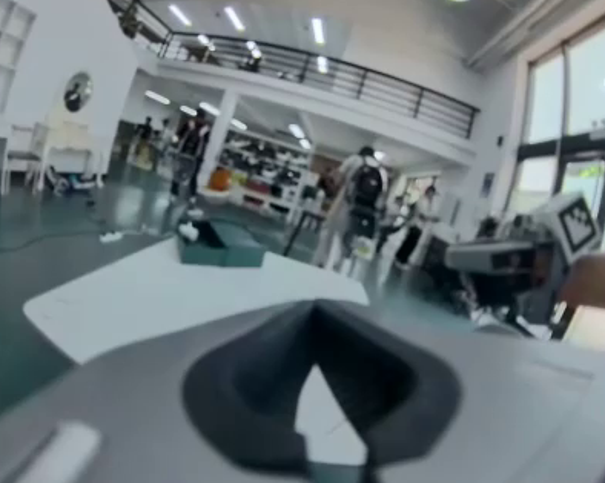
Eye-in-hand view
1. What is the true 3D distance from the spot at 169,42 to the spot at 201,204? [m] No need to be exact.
4.7
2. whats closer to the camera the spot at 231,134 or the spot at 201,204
spot at 201,204
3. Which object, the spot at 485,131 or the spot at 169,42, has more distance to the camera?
spot at 169,42
